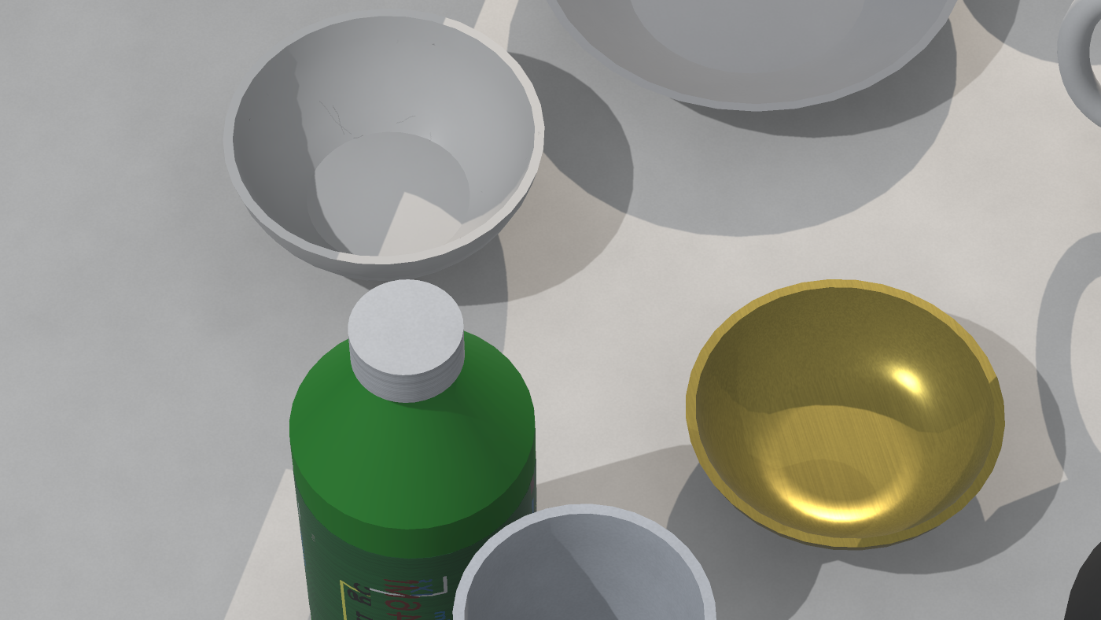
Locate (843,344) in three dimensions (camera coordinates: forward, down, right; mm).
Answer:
(1084, 10, 90)

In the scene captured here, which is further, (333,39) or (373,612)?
(333,39)

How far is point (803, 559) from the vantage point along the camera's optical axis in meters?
1.052

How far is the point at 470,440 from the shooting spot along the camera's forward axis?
93.2 cm

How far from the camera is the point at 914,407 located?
3.530 ft

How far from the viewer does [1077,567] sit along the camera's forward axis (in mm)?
1050

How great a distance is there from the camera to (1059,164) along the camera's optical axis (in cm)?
113.4

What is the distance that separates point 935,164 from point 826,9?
0.069 m

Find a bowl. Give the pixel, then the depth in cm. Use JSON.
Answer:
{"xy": [845, 414], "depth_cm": 107.6}

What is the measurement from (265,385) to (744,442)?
148mm

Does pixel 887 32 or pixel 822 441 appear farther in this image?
pixel 887 32

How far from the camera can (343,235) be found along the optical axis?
1.115m

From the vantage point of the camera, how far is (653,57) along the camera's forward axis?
3.768 ft

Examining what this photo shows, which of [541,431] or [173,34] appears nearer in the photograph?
[541,431]

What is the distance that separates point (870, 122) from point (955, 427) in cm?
12.5

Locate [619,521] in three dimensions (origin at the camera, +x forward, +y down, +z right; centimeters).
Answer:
(92.9, 5.5, 1.8)

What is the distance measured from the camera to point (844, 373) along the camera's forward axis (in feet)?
3.554

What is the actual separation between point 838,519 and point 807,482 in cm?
1.6
